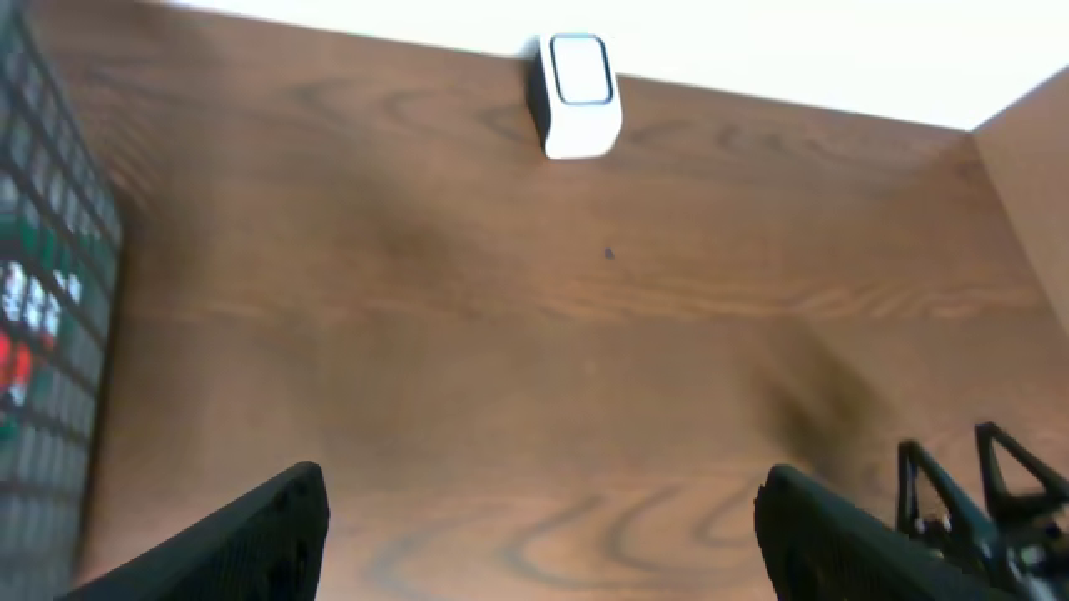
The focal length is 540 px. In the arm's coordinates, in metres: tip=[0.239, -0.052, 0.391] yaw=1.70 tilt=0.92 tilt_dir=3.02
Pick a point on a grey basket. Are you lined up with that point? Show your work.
Grey basket: at (60, 232)
Spot straight below the gripper: (384, 529)
Error right in the image ≈ -0.223 m
Error up in the image ≈ 0.162 m
Image right, in the arm's axes = (cos(yaw), sin(yaw)) = (cos(1.70), sin(1.70)) = (-0.129, 0.992)
Image up, in the arm's axes = (-sin(yaw), cos(yaw)) = (-0.992, -0.129)
Move = error right × image right + error up × image up = -0.223 × (-0.129, 0.992) + 0.162 × (-0.992, -0.129) = (-0.132, -0.242) m
Goal = tip + move = (0.239, -0.052) + (-0.132, -0.242) = (0.107, -0.294) m
Distance to move = √((-0.132)² + (-0.242)²) = 0.276 m
Lined up (within 0.02 m)? 0.276 ≥ 0.02, so no
